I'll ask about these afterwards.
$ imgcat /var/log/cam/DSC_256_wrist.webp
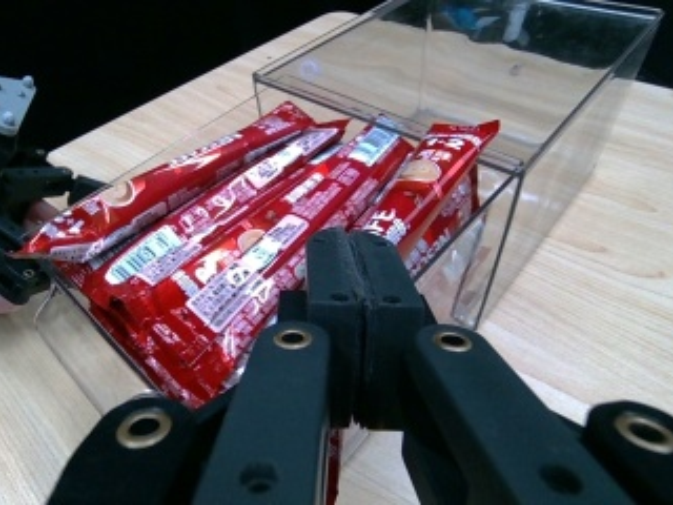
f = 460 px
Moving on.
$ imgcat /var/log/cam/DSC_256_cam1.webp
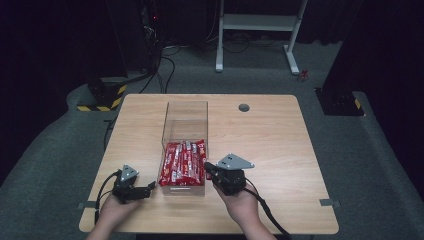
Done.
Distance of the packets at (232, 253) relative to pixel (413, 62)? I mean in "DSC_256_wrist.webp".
279mm
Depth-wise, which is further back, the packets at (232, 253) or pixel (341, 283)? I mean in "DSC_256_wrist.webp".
the packets at (232, 253)
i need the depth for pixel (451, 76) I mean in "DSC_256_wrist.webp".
384mm
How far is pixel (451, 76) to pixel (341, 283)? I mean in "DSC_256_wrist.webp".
345mm
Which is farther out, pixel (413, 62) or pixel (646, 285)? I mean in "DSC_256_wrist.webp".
pixel (413, 62)
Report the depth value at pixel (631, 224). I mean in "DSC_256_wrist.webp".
313mm
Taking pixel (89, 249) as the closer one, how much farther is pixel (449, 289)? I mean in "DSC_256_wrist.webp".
30mm
